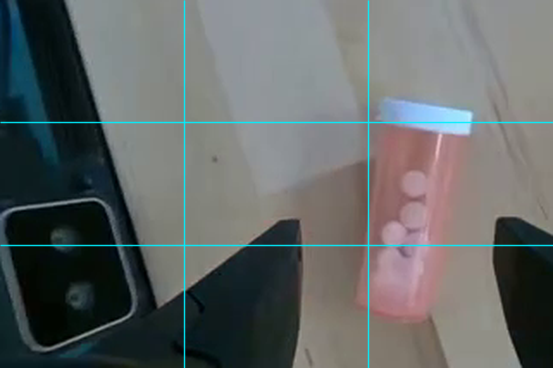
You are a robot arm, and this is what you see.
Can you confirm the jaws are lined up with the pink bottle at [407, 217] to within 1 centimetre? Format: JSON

{"estimate": false}

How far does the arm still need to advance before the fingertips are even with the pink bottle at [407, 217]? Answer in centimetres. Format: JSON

{"estimate_cm": 6.2}

